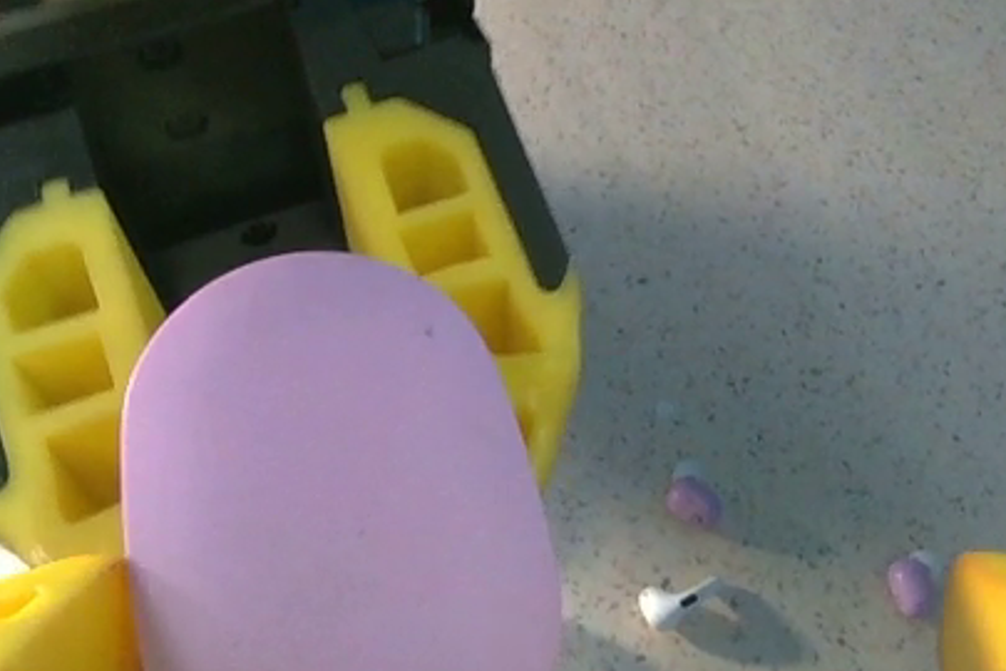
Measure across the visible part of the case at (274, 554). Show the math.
Actual span ≈ 4.0 cm
Edges: (129, 577), (542, 513)
Span in pixels = √((542 − 129)² + (577 − 513)²) = 418 px
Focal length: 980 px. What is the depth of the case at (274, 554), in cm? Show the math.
Distance = focal length × actual span ÷ span in pixels = 980 × 4.0 ÷ 418 = 9.4 cm
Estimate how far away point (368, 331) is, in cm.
10.5
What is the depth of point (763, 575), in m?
0.370
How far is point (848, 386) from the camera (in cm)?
42.1
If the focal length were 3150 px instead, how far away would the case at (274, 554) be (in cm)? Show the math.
Distance = focal length × actual span ÷ span in pixels = 3150 × 4.0 ÷ 418 = 30.1 cm
